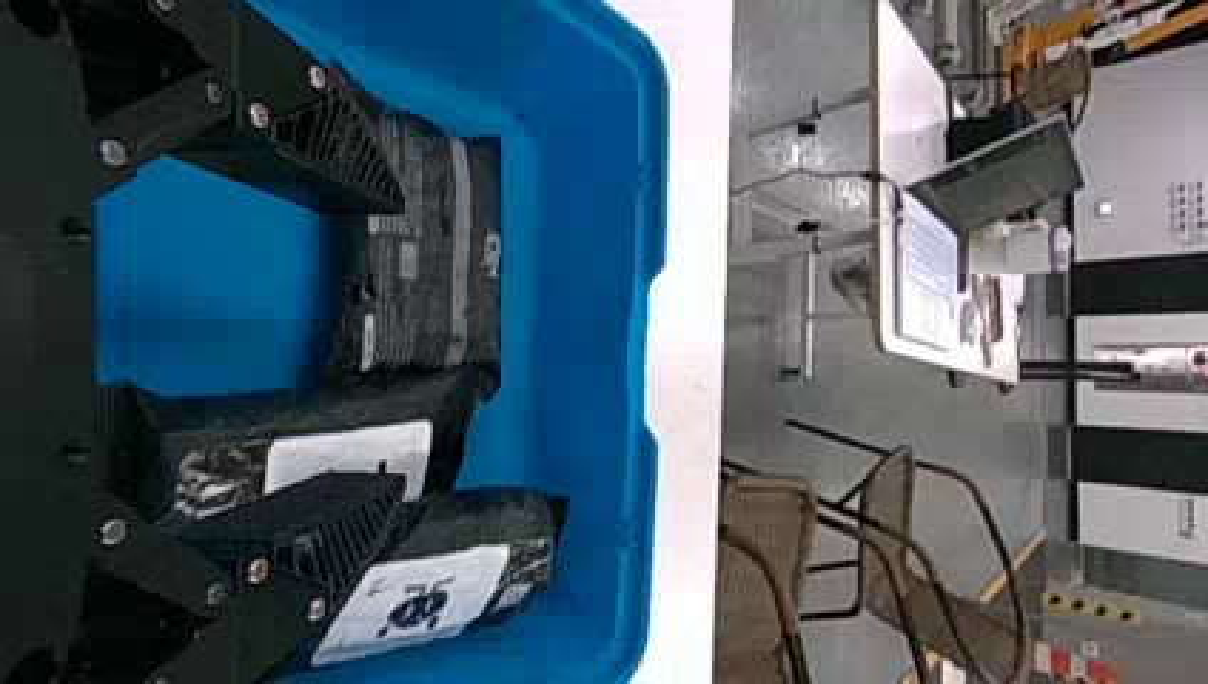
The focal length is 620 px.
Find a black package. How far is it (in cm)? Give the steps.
Position in the image: (425, 266)
Edges: (416, 367), (429, 122)
Apparent size = √((429 - 416)² + (367 - 122)²) = 245 px
Real size ≈ 10.6 cm
Distance = focal length × real size / apparent size = 620 × 10.6 / 245 = 26.8 cm
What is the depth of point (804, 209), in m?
2.443
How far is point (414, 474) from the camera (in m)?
0.248
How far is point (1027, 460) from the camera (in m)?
6.238
